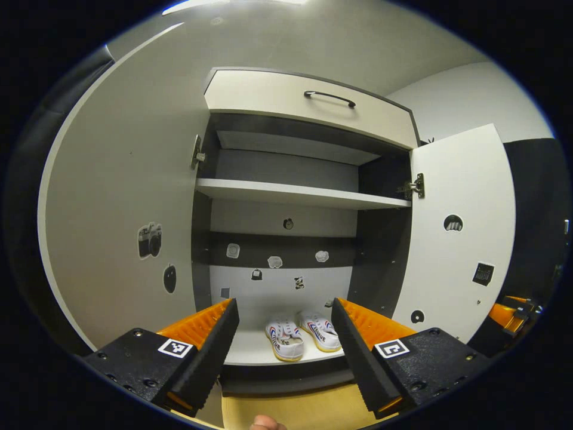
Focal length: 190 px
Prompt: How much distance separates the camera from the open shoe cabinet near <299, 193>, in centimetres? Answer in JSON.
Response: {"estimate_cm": 16.8}

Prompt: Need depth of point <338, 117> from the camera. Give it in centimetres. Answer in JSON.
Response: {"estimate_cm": 16.5}

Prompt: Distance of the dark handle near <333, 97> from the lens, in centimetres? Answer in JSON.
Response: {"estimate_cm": 16.4}

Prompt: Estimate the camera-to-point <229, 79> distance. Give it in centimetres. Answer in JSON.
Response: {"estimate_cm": 14.3}

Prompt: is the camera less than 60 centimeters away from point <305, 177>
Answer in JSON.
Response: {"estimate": true}

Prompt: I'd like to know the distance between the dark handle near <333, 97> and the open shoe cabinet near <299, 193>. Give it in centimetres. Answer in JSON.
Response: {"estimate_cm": 12.7}

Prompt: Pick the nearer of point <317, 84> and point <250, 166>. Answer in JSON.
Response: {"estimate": "point <317, 84>"}

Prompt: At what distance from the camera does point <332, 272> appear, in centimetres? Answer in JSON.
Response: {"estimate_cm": 29.3}

